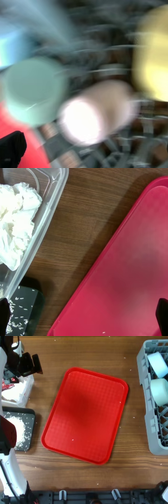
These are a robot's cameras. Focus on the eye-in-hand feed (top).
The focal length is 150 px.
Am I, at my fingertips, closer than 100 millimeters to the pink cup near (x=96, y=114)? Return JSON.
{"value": true}
